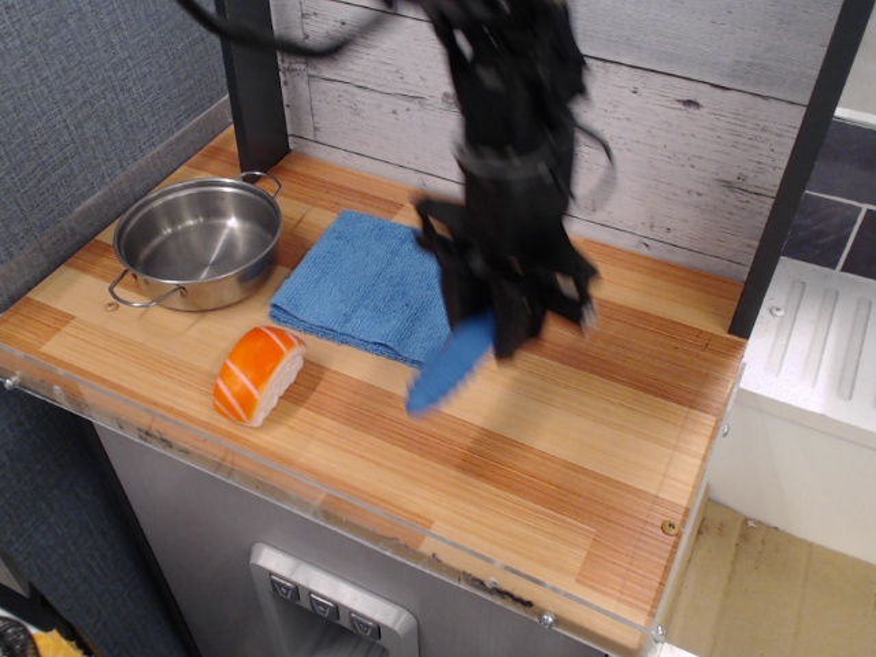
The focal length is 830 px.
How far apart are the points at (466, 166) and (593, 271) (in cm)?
7.2
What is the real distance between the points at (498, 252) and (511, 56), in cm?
8.3
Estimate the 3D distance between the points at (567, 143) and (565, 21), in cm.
6.3
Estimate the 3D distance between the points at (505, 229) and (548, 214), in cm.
2.8
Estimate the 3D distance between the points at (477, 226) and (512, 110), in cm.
6.3
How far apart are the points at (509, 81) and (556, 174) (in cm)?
5.7
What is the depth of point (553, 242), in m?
0.38
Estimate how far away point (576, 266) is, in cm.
36.4
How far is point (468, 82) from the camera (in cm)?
33.0
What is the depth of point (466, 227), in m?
0.38
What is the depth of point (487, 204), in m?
0.36
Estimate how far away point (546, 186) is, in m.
0.37
